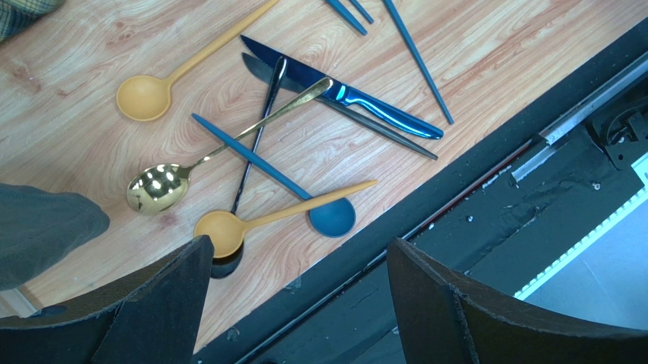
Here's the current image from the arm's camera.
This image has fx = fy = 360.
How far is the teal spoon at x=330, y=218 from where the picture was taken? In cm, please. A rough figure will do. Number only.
34
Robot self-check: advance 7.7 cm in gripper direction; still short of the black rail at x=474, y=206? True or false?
True.
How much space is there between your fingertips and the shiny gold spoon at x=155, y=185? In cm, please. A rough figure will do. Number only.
19
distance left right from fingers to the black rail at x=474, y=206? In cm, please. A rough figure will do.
right by 18
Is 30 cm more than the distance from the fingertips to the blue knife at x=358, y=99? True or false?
True.
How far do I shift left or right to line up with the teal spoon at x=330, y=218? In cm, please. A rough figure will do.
right by 3
